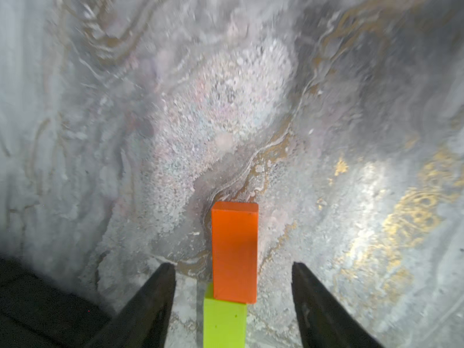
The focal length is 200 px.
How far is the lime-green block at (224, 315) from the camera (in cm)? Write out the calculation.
Actual size ≈ 3.1 cm
Edges: (203, 315), (246, 315)
Apparent size = 246 - 203 = 43 px
Depth = focal length * actual size / apparent size = 200 * 3.1 / 43 = 14.4 cm
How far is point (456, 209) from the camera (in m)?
0.114
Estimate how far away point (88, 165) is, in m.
0.143
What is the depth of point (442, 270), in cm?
12.1
